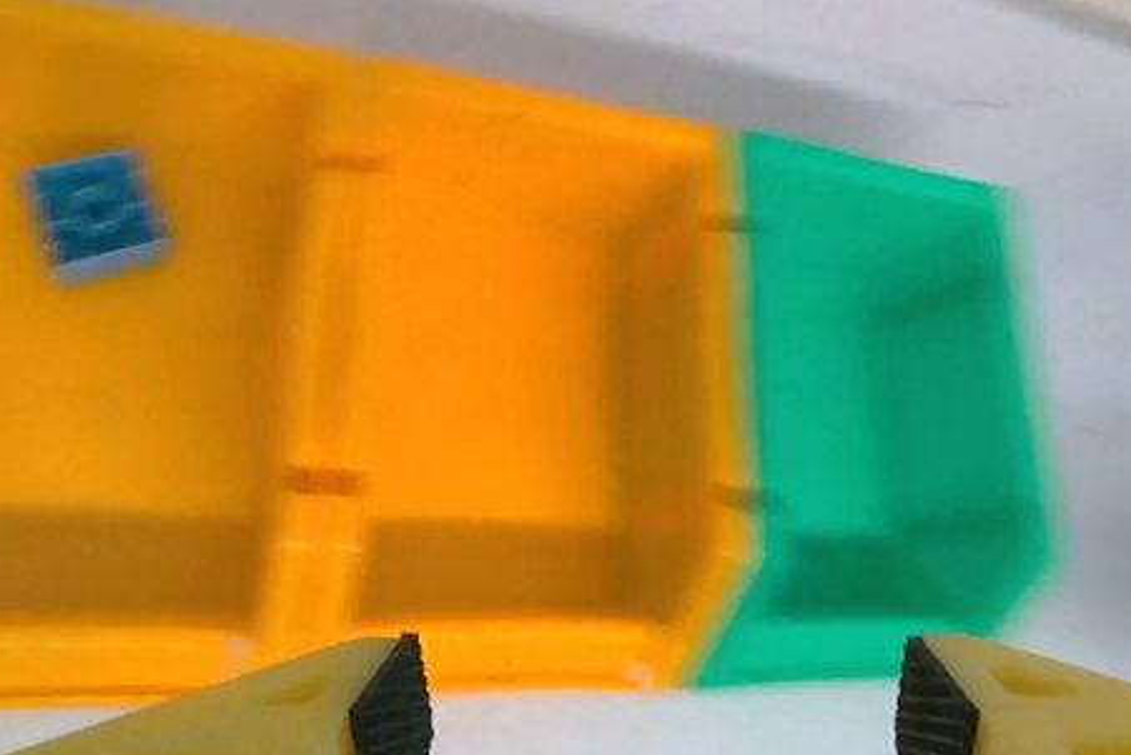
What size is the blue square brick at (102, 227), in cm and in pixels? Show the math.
Actual size ~ 3.4 cm
Opposite edges: (82, 158), (115, 271)
Size in pixels = sqrt((115 - 82)**2 + (271 - 158)**2) = 118 px
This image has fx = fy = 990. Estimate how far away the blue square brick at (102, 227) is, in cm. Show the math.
Distance from the camera = focal length * actual size / size in pixels = 990 * 3.4 / 118 = 28.5 cm
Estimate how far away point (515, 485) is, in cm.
34.3
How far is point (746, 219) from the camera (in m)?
0.321
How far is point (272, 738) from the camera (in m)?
0.071
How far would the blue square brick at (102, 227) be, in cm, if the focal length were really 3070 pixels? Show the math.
Distance from the camera = focal length * actual size / size in pixels = 3070 * 3.4 / 118 = 88.5 cm
